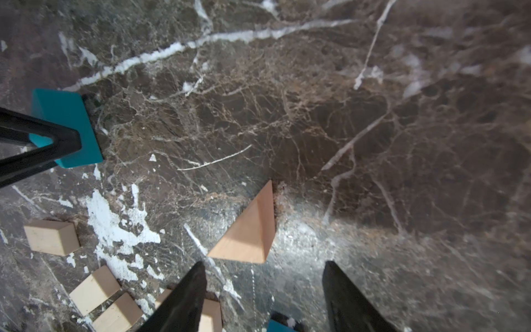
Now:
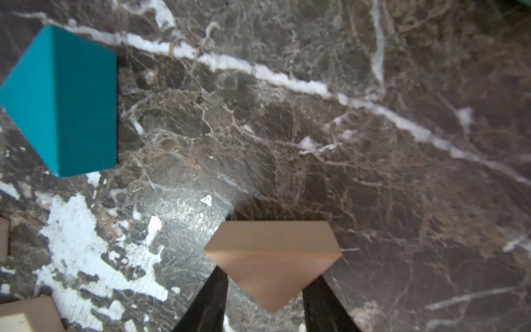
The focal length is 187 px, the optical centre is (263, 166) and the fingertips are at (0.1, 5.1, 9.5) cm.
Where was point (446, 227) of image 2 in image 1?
[300, 94]
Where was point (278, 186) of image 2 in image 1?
[184, 126]
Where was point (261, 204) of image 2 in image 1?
[181, 144]
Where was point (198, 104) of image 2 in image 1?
[124, 99]
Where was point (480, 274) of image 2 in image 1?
[348, 119]
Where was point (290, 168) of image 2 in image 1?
[185, 109]
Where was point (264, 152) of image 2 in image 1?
[167, 107]
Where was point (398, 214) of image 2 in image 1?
[263, 103]
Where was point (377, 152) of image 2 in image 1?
[227, 67]
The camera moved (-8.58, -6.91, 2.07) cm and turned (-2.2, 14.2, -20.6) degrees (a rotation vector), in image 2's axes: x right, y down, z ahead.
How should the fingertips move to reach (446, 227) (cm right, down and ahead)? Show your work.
Match in image 1: (300, 94)
Lens distortion: small
Corrected for the turn = (300, 94) rotated by (2.2, -14.2, 20.6) degrees = (278, 98)
Parallax in x = 278 - 446 = -168 px
Pixels from centre = 278 - 263 = 15 px
Depth = (focal length * move right - pixels from centre * move ahead) / parallax = (187 * (-8.58) - 15 * 2.07) / (-168) = (-1604.46 - 31.05) / (-168) = -1635.51 / (-168) = 9.7 cm
Right of the camera ~ 9.5 cm
Down from the camera ~ 2.9 cm
From the fingertips = (right, down, depth) - fingertips = (9.5, 2.9, 9.7) - (0.1, 5.1, 9.5) = (9.4, -2.2, 0.2) cm
Between the fingers? no
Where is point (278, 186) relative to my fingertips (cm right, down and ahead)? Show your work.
Match in image 1: (184, 126)
Lens distortion: small
Corrected for the turn = (184, 126) rotated by (2.2, -14.2, 20.6) degrees = (146, 74)
Parallax in x = 146 - 278 = -132 px
Pixels from centre = 146 - 263 = -117 px
Depth = (focal length * move right - pixels from centre * move ahead) / parallax = (187 * (-8.58) - (-117) * 2.07) / (-132) = (-1604.46 - (-242.19)) / (-132) = -1362.27 / (-132) = 10.3 cm
Right of the camera = (x - centre x) * depth / focal length = (278 - 263) * 10.3 / 187 = 0.8 cm
Down from the camera = (y - centre y) * depth / focal length = (186 - 166) * 10.3 / 187 = 1.1 cm
From the fingertips = (right, down, depth) - fingertips = (0.8, 1.1, 10.3) - (0.1, 5.1, 9.5) = (0.7, -4.0, 0.8) cm
Between the fingers? no
